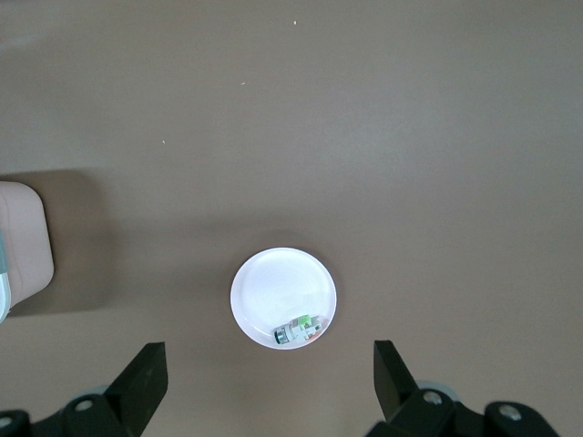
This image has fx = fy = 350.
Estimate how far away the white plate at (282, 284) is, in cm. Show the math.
Physical size ≈ 18.2 cm
Edges: (230, 298), (335, 298)
Size in pixels = 335 − 230 = 105 px
Distance = focal length × physical size ÷ size in pixels = 350 × 18.2 ÷ 105 = 60.7 cm
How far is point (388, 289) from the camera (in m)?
0.618
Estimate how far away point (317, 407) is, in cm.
65.2
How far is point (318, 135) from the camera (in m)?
0.588
